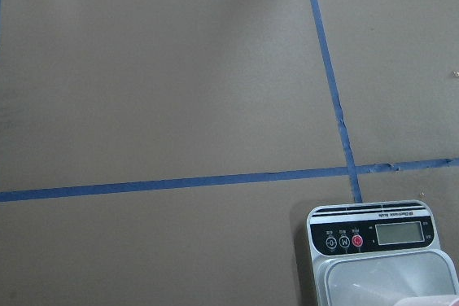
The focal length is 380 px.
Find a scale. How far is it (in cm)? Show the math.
Pixel: (378, 255)
Endpoints: (313, 276), (449, 258)
Size in pixels = sqrt((449 - 313)^2 + (276 - 258)^2) = 137 px
Real size: about 14.8 cm
Distance = focal length * real size / size in pixels = 380 * 14.8 / 137 = 41.1 cm
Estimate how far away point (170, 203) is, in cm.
40.7
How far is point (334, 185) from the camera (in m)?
0.436
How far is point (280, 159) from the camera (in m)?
0.437
